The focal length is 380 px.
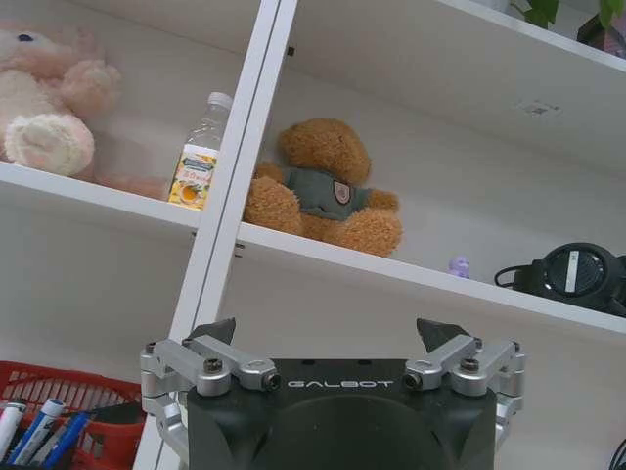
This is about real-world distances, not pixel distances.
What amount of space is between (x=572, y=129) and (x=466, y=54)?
0.27 meters

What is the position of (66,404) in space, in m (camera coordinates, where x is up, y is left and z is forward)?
(-0.232, 0.338, 0.529)

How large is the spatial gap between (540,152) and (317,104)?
454mm

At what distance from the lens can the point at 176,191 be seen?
1.386ft

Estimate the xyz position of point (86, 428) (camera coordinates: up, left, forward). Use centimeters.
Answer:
(-19.0, 22.1, 37.8)

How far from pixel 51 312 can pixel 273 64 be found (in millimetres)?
468

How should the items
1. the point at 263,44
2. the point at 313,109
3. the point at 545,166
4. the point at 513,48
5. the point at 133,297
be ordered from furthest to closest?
the point at 545,166 → the point at 313,109 → the point at 133,297 → the point at 513,48 → the point at 263,44

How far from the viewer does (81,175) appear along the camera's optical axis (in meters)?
0.48

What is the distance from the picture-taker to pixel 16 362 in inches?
20.58

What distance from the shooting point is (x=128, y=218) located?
42.2 centimetres

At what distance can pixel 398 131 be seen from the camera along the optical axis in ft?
2.29

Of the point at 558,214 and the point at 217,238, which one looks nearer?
the point at 217,238

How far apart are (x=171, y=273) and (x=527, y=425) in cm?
66.1

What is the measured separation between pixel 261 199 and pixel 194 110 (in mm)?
304

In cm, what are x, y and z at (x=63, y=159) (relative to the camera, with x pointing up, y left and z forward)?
(8.4, 26.2, 40.5)

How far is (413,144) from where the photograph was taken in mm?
701

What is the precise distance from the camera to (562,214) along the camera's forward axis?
0.74 m

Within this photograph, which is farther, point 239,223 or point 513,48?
point 513,48

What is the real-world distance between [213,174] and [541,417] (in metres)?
0.70

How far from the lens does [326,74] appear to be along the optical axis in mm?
664

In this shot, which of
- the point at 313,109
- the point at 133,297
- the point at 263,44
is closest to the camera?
the point at 263,44

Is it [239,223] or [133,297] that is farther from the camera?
[133,297]

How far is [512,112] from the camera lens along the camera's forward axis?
0.65 m
